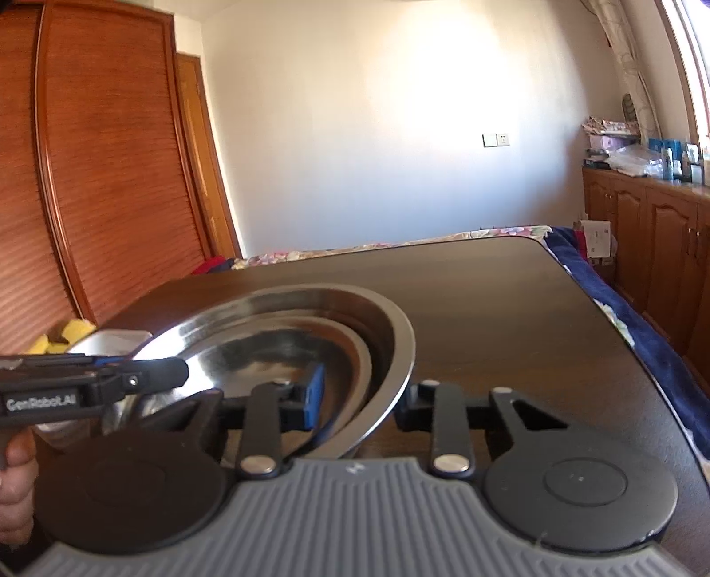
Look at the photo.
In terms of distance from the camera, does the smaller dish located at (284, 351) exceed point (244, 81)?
no
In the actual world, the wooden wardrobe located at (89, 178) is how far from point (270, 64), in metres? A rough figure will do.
~1.62 m
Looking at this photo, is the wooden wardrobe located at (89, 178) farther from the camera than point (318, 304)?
yes
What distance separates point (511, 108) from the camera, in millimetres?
~1612 mm
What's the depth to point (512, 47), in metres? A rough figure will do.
~1.43 m
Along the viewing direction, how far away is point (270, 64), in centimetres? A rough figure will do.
~182 cm
